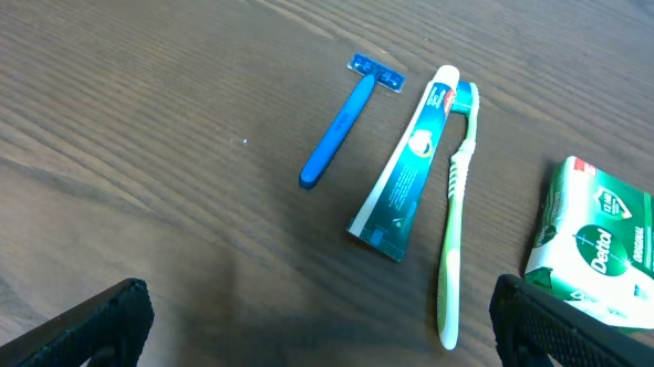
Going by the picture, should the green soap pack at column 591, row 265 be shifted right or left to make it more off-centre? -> right
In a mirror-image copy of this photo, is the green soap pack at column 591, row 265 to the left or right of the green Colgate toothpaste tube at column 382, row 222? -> left
